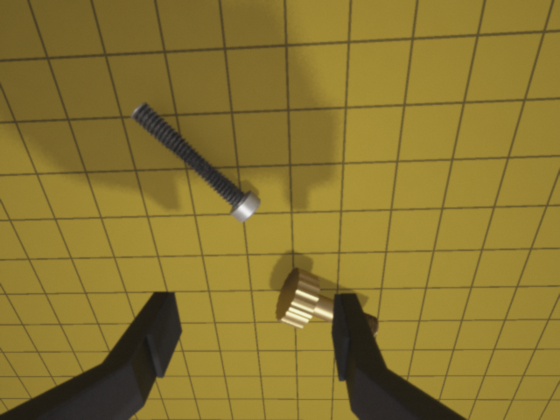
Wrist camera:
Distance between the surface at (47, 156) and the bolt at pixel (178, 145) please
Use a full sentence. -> The segment joining the surface at (47, 156) and the bolt at pixel (178, 145) has a length of 5.7 centimetres.
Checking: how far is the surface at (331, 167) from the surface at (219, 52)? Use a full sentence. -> The surface at (219, 52) lies at a distance from the surface at (331, 167) of about 5.7 centimetres.
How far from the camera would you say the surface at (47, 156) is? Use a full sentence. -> The camera is separated from the surface at (47, 156) by 12.1 centimetres.
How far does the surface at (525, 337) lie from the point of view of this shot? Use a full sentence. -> Along the camera's viewing axis, the surface at (525, 337) is 15.5 centimetres out.
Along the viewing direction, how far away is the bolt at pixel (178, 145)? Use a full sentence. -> Seen from the camera, the bolt at pixel (178, 145) lies at a depth of 10.9 centimetres.
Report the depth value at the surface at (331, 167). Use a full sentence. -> The surface at (331, 167) sits 11.9 centimetres from the camera.
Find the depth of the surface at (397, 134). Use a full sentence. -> The photo places the surface at (397, 134) at a depth of 11.3 centimetres.
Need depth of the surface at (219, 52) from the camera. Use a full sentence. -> In this image, the depth of the surface at (219, 52) is roughly 10.3 centimetres.
